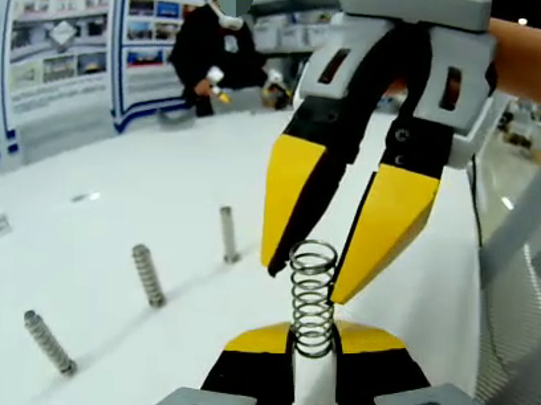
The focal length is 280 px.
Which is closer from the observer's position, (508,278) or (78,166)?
(508,278)

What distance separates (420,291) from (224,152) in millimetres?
559

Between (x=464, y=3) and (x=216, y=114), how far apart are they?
1478 millimetres

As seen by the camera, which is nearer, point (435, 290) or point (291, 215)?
point (291, 215)

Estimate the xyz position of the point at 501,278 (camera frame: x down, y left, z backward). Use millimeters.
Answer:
(88, -247, -221)

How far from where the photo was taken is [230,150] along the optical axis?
69.9 cm

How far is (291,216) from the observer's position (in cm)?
9.2

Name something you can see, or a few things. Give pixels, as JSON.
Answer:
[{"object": "small coiled metal spring", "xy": [313, 293]}]

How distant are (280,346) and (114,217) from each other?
0.365 m

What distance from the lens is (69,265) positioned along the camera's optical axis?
26.1cm

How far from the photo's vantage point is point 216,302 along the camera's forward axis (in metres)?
0.227

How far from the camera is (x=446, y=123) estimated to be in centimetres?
7.8

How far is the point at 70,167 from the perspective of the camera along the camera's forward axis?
0.634 meters

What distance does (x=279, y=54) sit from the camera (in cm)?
263.0

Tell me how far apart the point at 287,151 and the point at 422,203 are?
0.161ft

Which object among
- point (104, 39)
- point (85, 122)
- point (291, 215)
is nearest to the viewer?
point (291, 215)

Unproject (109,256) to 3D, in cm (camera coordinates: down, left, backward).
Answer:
(6.3, 18.8, -28.4)

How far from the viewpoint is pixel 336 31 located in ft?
0.387
